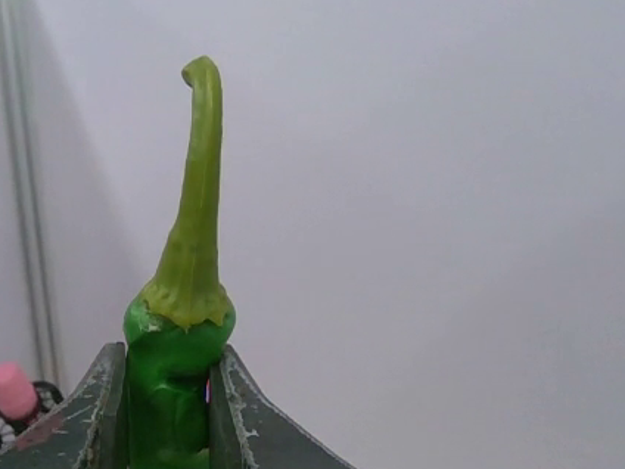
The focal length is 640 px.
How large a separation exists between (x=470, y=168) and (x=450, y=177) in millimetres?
19

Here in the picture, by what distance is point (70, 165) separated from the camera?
2.781 feet

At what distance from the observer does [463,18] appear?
60.1 cm

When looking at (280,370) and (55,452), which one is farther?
(280,370)

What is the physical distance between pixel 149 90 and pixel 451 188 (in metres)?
0.380

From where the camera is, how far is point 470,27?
23.61 inches

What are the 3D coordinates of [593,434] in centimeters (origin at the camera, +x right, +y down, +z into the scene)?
(23.7, 17.3, 59.0)

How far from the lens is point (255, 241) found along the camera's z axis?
723 mm

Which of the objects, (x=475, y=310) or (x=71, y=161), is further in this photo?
(x=71, y=161)

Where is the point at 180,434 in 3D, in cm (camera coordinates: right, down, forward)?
(-2.7, 4.0, 12.4)

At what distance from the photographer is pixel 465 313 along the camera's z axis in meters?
0.628

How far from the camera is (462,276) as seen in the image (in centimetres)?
62.7

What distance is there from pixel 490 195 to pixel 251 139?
0.256 meters

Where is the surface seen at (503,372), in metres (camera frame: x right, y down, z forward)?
(0.170, 0.128, 0.618)

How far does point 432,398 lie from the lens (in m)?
0.651

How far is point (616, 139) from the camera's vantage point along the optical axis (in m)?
0.562

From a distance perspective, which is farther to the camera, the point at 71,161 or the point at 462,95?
the point at 71,161

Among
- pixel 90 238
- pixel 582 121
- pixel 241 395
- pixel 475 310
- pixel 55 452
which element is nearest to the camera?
pixel 55 452

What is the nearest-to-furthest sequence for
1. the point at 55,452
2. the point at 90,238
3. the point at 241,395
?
the point at 55,452, the point at 241,395, the point at 90,238

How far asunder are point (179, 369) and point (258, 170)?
59.8 cm

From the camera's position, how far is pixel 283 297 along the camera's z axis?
715 millimetres

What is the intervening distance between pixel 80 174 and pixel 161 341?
0.781 metres

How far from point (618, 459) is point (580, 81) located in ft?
1.040
